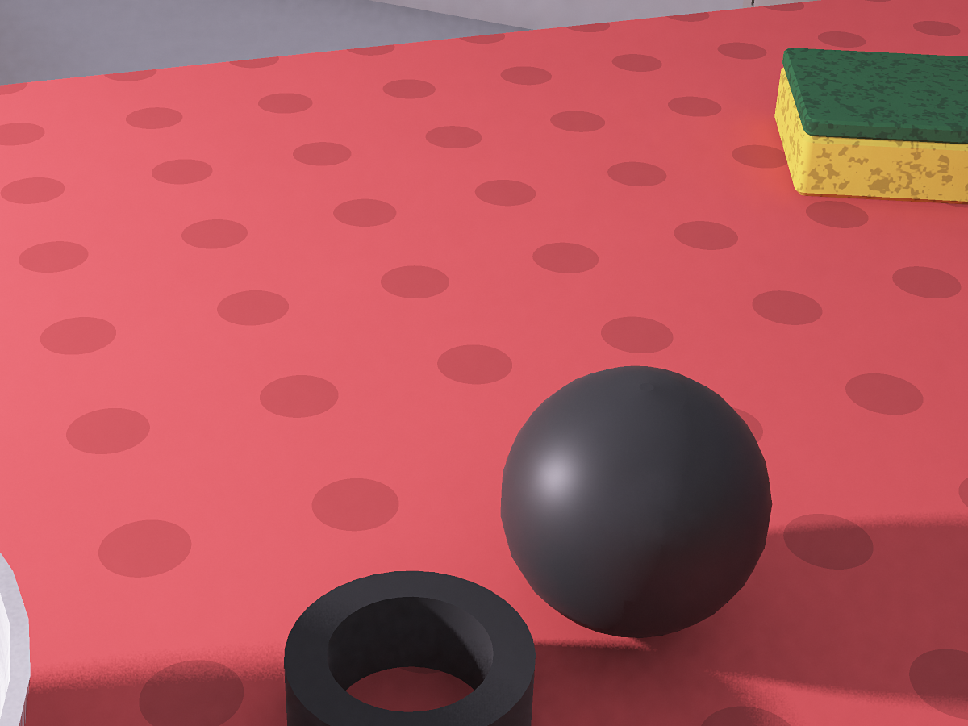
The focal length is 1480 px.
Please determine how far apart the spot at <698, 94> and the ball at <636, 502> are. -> 33.8 centimetres.
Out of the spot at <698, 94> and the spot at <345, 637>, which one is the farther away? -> The spot at <698, 94>.
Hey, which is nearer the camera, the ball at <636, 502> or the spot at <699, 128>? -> The ball at <636, 502>.
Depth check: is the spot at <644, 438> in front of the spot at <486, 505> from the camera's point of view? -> Yes.
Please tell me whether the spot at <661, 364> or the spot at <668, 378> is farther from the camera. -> The spot at <661, 364>.
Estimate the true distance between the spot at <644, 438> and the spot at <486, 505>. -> 7.8 centimetres.
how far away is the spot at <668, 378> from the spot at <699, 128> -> 27.7 centimetres.
